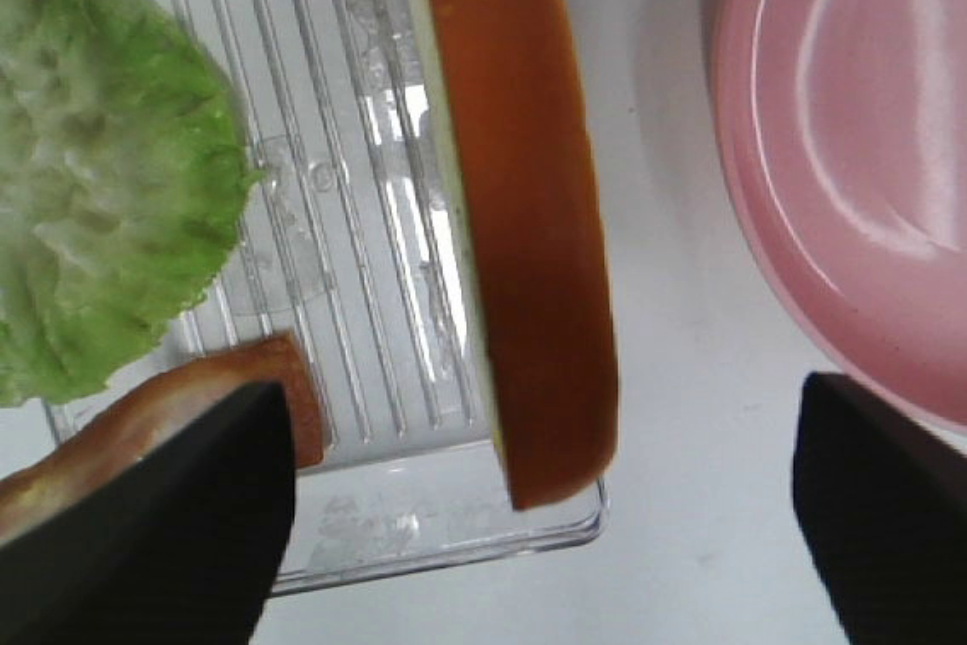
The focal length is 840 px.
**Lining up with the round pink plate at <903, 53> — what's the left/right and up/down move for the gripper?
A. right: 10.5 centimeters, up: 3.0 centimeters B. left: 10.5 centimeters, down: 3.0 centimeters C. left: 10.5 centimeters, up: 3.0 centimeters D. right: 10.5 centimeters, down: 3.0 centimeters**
A

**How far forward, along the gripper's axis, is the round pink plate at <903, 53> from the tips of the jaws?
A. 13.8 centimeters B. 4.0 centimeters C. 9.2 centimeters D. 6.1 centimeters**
A

